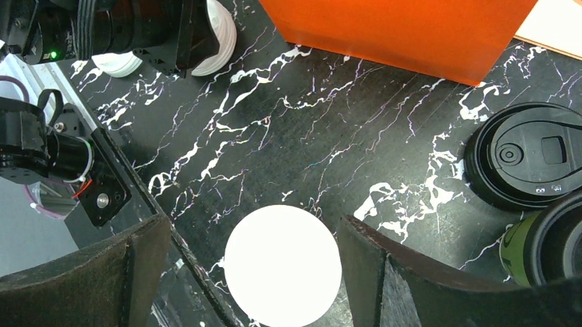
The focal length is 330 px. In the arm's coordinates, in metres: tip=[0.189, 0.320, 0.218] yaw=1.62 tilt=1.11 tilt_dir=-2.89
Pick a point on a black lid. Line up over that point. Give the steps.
Black lid: at (524, 156)
Going straight down, the gripper lands at: (302, 230)
Offset right in the picture ≈ 0.163 m
Offset up in the picture ≈ 0.056 m
Picture right, in the arm's axes = (cos(yaw), sin(yaw)) = (cos(1.62), sin(1.62)) = (-0.049, 0.999)
Picture up, in the arm's axes = (-sin(yaw), cos(yaw)) = (-0.999, -0.049)
Move = offset right · picture right + offset up · picture up = 0.163 · (-0.049, 0.999) + 0.056 · (-0.999, -0.049) = (-0.064, 0.160) m
New position = tip + move = (0.189, 0.320) + (-0.064, 0.160) = (0.125, 0.480) m
Length of the move = √((-0.064)² + 0.160²) = 0.172 m
Lined up already (within 0.02 m)? 0.172 ≥ 0.02, so no
